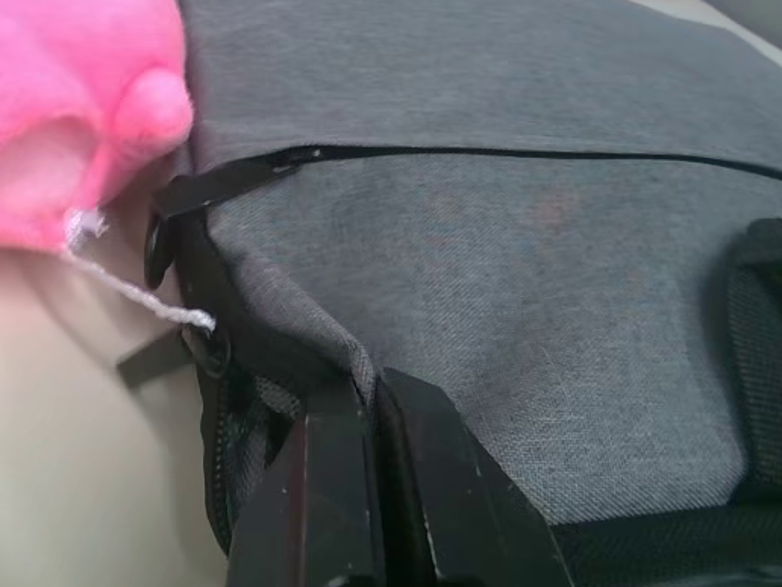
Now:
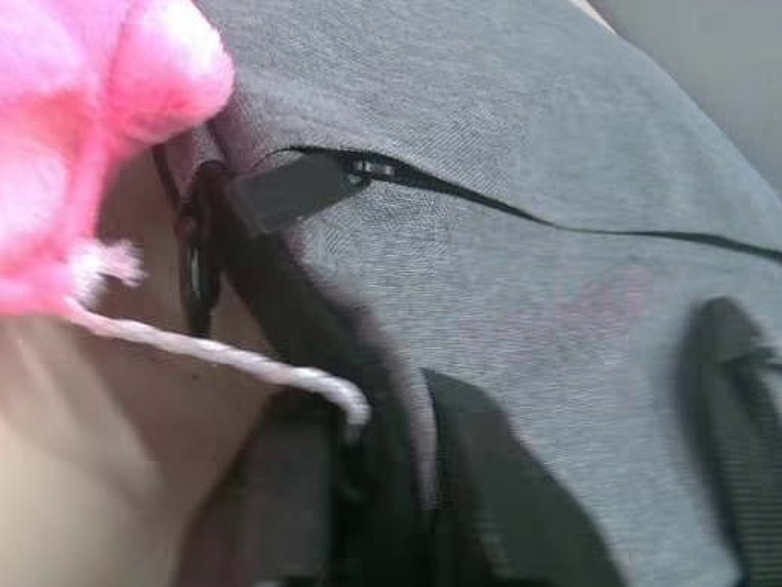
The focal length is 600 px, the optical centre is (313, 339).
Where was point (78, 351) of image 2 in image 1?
[122, 382]
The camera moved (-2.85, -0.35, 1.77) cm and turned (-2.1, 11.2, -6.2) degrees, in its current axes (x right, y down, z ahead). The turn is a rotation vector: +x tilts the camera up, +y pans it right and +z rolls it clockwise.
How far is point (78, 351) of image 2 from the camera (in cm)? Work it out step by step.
Match in image 1: (122, 382)
Lens distortion: small
With the camera's turn undone = (122, 382) rotated by (2.1, -11.2, 6.2) degrees = (-20, 333)
Parallax in x = -20 − 78 = -98 px
Pixels from centre = -20 − 313 = -333 px
Depth = (focal length × move right − pixels from centre × move ahead) / parallax = (600 × (-2.85) − (-333) × 1.77) / (-98) = (-1710 − (-589.41)) / (-98) = -1120.59 / (-98) = 11.4 cm
